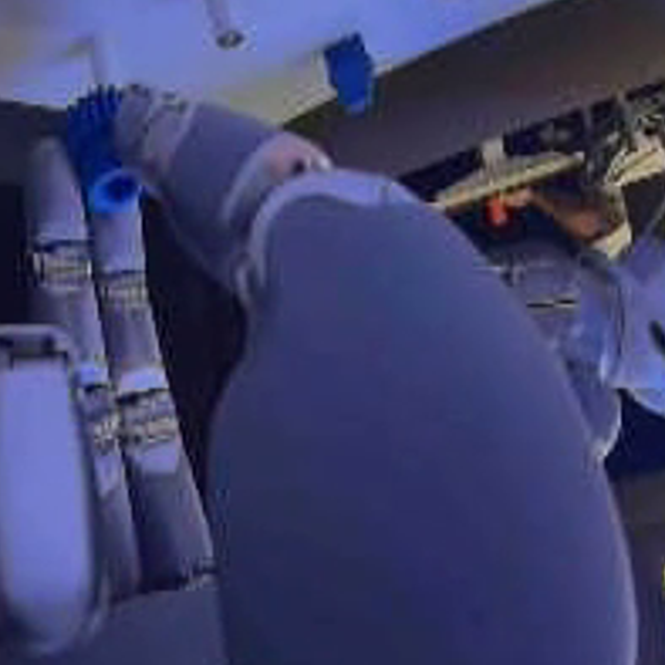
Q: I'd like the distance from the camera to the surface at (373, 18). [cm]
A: 17.7
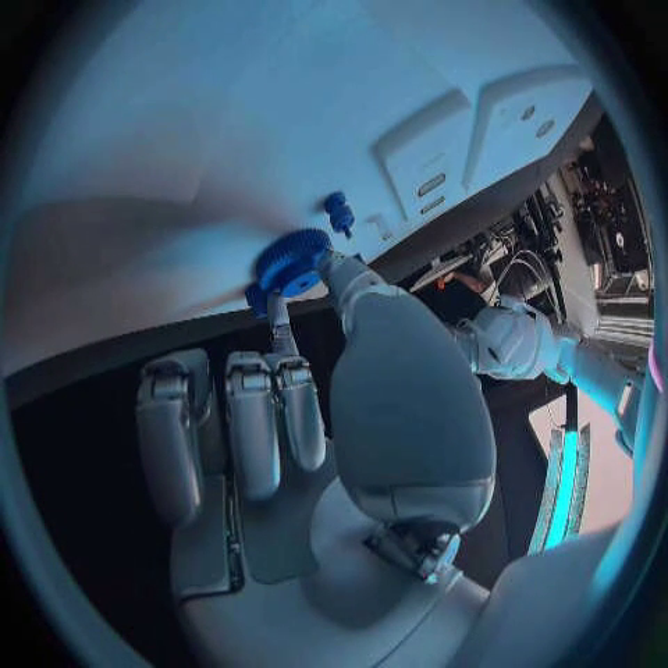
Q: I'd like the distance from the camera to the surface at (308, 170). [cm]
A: 7.3
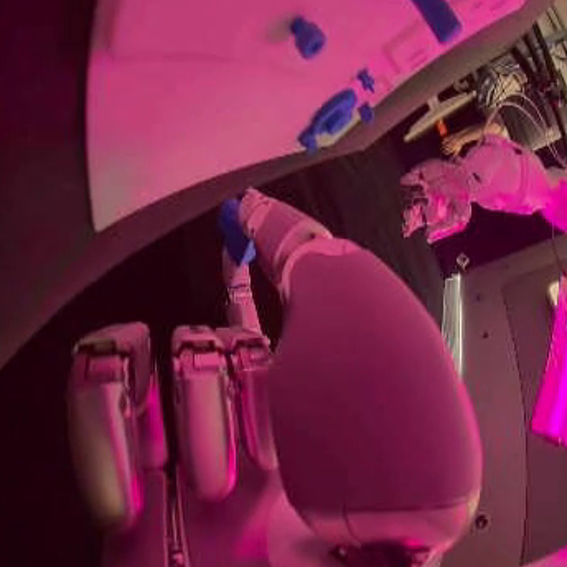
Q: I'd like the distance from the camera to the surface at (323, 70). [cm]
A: 14.7
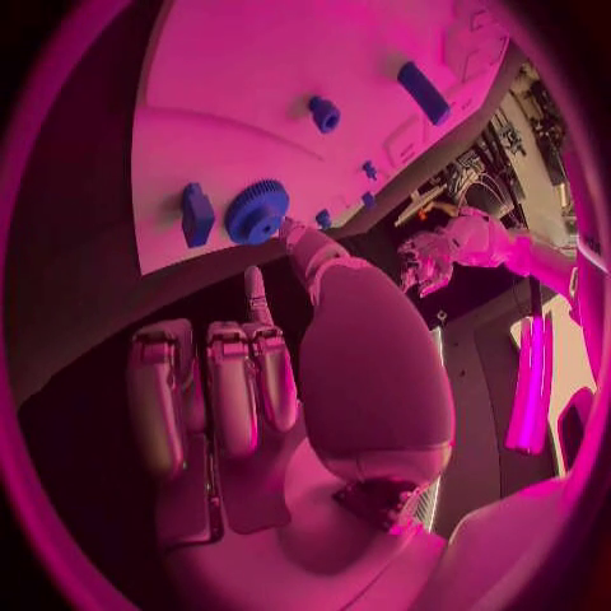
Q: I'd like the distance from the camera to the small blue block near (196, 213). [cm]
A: 7.8
